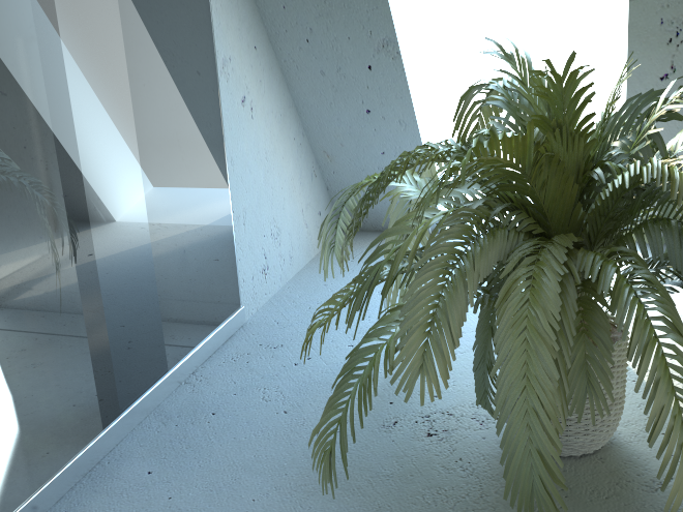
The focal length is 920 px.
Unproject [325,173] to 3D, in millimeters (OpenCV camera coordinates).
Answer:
(-63, -313, 3512)

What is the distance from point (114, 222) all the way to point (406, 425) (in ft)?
2.80

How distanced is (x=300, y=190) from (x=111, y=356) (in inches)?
51.9

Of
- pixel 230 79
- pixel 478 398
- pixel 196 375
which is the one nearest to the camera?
pixel 478 398

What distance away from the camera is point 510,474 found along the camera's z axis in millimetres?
1656

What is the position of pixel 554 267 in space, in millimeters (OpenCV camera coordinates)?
(383, 22, 1693)

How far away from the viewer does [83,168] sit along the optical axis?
2.03 m

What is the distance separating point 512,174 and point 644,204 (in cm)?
25

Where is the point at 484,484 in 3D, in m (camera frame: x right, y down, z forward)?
(0.31, 0.49, 1.97)

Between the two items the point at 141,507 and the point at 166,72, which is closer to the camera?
the point at 141,507

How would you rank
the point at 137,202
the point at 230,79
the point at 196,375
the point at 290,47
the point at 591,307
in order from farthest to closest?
the point at 290,47
the point at 230,79
the point at 196,375
the point at 137,202
the point at 591,307

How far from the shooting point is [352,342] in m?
2.71

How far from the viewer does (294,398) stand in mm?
2386

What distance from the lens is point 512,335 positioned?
5.43ft

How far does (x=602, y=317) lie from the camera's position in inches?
70.6

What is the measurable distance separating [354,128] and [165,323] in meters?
1.18

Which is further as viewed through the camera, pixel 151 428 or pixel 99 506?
pixel 151 428

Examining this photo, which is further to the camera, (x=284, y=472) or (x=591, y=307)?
(x=284, y=472)

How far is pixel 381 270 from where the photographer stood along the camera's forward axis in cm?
183

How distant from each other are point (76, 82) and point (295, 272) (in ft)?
4.77

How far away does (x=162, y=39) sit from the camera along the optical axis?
92.2 inches

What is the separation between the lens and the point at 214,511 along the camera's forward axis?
1909mm

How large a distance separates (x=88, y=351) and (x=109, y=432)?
0.22m
